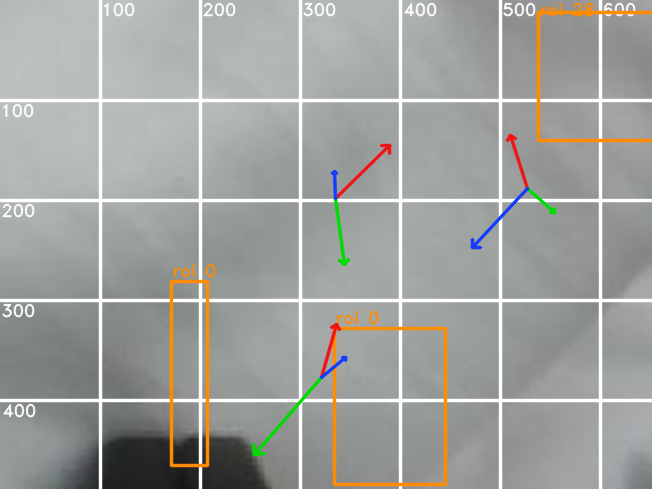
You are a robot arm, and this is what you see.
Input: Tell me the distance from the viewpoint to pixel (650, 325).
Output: Its depth is about 15.3 centimeters.
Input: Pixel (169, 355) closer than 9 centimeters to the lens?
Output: Nope.
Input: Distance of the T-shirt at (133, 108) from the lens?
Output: I'd estimate 11.4 centimeters.
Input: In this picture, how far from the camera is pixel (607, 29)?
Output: It's roughly 14.2 centimeters from the lens.
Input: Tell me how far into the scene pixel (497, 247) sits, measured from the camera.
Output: Roughly 13.6 centimeters from the viewpoint.
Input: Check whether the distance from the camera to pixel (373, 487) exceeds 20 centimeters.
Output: Nope.
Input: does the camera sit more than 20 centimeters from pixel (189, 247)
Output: Nope.
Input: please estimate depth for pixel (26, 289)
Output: It's about 10.9 centimeters away.
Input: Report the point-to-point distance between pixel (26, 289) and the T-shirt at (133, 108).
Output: Roughly 1.9 centimeters.
